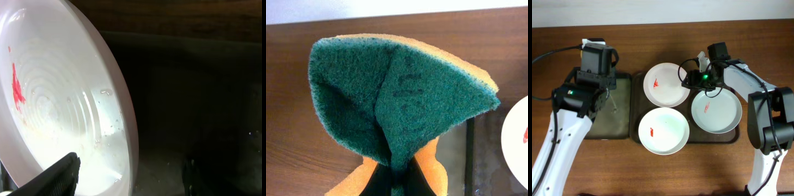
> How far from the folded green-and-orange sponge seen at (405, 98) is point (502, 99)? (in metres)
0.353 meters.
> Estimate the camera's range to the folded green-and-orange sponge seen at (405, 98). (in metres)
0.070 meters.
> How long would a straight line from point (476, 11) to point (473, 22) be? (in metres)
0.036 meters.
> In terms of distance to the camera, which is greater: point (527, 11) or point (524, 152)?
Point (527, 11).
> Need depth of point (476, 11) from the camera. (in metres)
0.446 meters.
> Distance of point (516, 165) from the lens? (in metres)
0.295 meters.
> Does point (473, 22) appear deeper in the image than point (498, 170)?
Yes.
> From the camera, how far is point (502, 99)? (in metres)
0.354 meters.
